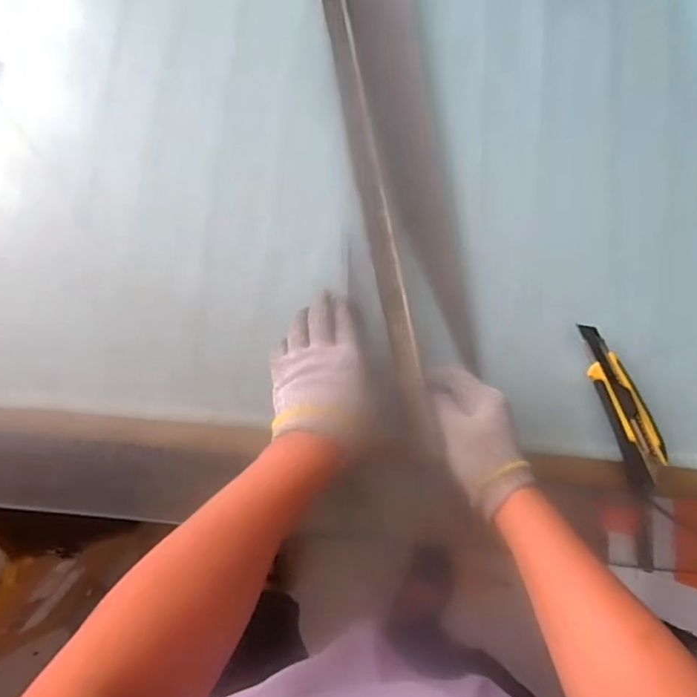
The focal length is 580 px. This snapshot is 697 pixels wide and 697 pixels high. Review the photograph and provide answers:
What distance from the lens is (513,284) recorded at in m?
0.603

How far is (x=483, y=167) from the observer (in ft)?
2.089

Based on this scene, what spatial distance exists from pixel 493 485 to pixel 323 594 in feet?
2.908

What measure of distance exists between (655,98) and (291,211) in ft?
1.414

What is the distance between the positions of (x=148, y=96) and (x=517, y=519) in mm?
577

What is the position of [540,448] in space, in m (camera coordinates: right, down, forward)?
(0.184, 0.096, 0.555)

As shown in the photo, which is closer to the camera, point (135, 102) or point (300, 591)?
point (135, 102)

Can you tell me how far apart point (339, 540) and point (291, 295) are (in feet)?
2.622

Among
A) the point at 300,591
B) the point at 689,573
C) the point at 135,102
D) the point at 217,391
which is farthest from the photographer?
the point at 300,591

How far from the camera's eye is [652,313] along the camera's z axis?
1.961 ft

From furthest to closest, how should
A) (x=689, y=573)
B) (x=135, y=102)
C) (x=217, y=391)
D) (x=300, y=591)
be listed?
1. (x=300, y=591)
2. (x=689, y=573)
3. (x=135, y=102)
4. (x=217, y=391)

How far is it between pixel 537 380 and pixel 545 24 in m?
0.430

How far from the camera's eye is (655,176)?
25.08 inches

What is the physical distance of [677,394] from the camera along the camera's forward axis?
579mm

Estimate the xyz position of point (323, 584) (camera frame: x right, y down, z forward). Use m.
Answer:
(-0.054, 0.503, 1.227)

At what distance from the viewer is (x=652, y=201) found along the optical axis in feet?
2.077

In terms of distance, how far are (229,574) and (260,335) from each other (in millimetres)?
278

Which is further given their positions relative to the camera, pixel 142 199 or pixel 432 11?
pixel 432 11

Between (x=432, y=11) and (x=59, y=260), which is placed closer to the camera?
(x=59, y=260)

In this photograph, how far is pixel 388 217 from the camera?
586mm

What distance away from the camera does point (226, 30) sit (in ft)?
2.205

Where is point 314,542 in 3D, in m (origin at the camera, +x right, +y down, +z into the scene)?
(-0.074, 0.419, 1.246)

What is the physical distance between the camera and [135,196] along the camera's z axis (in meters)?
0.606
